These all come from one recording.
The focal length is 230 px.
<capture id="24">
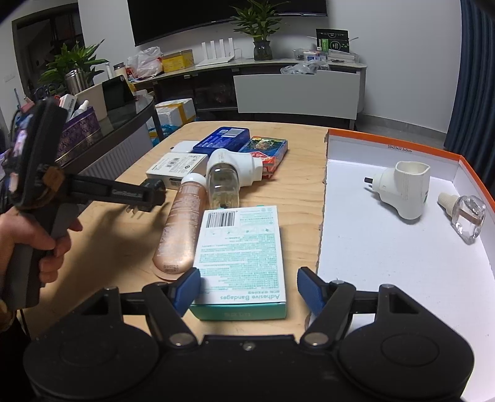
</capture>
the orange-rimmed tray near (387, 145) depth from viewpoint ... 0.278 m.
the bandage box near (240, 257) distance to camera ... 0.178 m.
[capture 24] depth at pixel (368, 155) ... 0.298 m.
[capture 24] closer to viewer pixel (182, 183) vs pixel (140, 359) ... Pixel (140, 359).
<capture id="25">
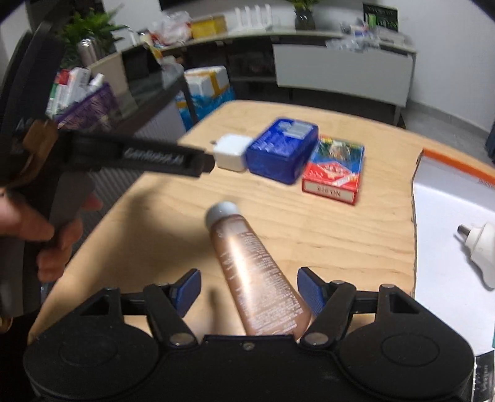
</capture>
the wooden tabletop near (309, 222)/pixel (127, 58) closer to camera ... The wooden tabletop near (309, 222).
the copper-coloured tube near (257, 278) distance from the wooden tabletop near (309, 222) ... 0.083 m.
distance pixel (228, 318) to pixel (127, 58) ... 0.680 m.
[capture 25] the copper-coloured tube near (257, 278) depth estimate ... 0.161 m.
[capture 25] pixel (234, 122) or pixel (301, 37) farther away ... Pixel (301, 37).
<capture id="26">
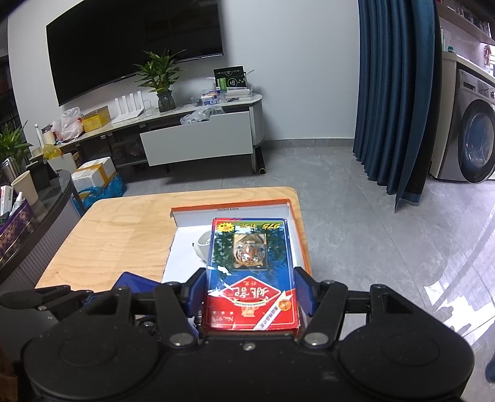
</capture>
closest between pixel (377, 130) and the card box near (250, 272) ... The card box near (250, 272).
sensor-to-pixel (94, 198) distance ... 1.116 m.
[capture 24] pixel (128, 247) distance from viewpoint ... 0.241 m.
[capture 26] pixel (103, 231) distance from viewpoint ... 0.482 m.
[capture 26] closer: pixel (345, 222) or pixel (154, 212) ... Pixel (154, 212).
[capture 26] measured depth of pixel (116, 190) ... 1.297 m.
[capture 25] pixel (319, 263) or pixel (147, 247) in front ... Pixel (319, 263).
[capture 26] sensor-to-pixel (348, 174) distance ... 1.351 m.
